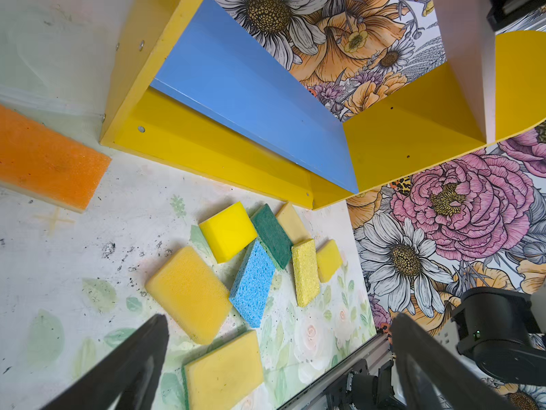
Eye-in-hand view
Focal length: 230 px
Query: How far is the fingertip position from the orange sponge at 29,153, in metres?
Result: 0.305 m.
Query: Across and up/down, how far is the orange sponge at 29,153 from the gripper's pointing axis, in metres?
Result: Left by 0.253 m, up by 0.020 m.
